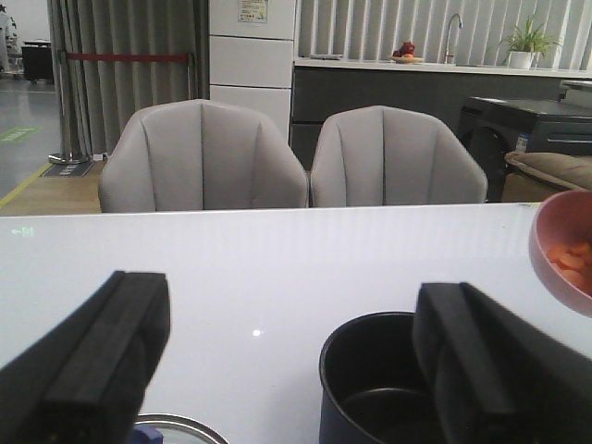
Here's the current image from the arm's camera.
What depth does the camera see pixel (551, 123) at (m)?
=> Estimated at 1.930m.
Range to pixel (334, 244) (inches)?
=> I'd say 30.8in.
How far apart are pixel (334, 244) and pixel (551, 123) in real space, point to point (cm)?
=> Looks like 158.1cm.
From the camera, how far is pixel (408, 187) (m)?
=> I'd say 1.272m.
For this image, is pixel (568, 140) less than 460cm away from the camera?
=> yes
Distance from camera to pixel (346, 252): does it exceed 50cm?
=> yes
